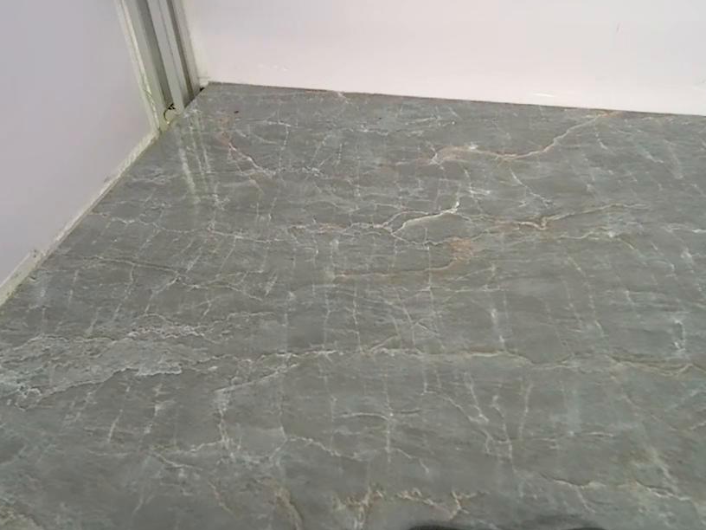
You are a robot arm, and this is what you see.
**Question:** So how far is the spot at [74, 371] from the spot at [470, 93]? Answer in centimeters. Just the number.
**Answer:** 31.8

**Question:** At what distance from the camera does the spot at [74, 371] appear? Answer in centimeters. Just the number.
**Answer:** 26.0

**Question:** What is the depth value of the spot at [84, 117]? Answer in centimeters. Just the number.
**Answer:** 41.3

**Question:** Now find how far the spot at [84, 117] is from the spot at [620, 53]. Answer in centimeters. Just the number.
**Answer:** 37.2

